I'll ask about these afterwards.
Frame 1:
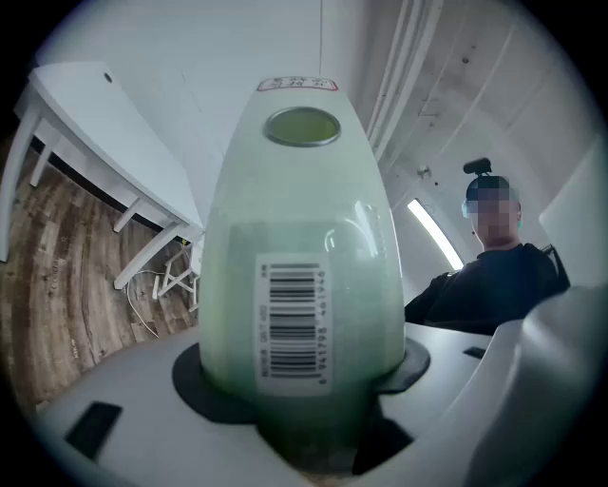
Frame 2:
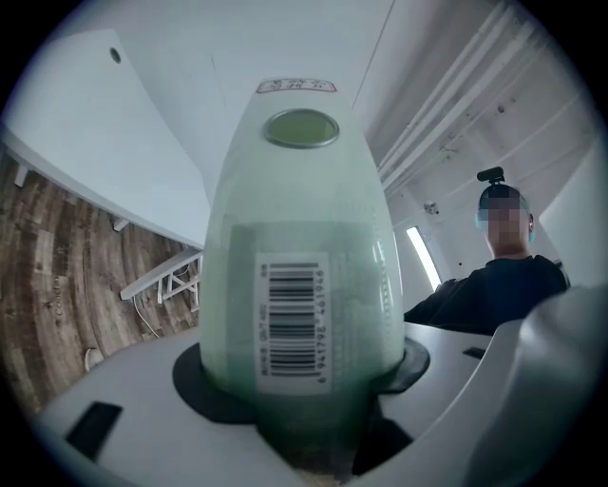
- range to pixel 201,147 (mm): 747
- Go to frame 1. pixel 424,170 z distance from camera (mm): 1190
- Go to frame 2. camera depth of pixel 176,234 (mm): 327
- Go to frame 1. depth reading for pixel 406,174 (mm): 2023
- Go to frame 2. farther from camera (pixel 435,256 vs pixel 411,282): pixel 411,282
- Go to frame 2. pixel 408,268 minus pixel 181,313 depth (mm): 1470
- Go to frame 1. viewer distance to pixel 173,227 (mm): 513
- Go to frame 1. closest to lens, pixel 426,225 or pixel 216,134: pixel 216,134
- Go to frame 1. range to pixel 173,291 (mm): 902
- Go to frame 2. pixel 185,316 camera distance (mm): 883
